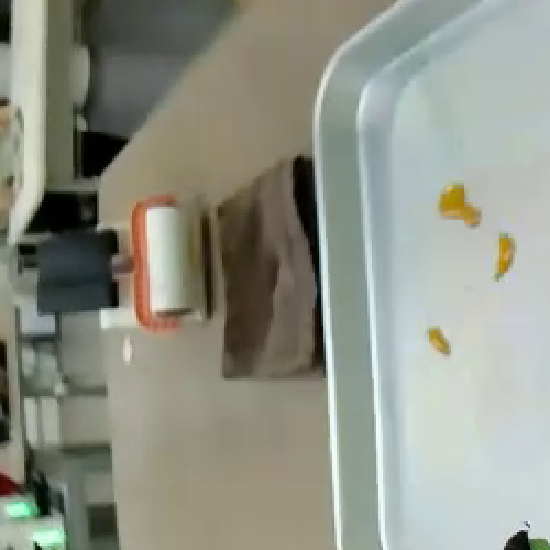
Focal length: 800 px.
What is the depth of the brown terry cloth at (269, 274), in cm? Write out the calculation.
Real size ~ 16.3 cm
Endpoints: (266, 173), (273, 378)
Apparent size = sqrt((273 - 266)**2 + (378 - 173)**2) = 205 px
Depth = focal length * real size / apparent size = 800 * 16.3 / 205 = 63.6 cm
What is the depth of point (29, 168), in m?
2.025
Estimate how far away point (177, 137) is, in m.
0.886
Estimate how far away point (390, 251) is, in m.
0.499
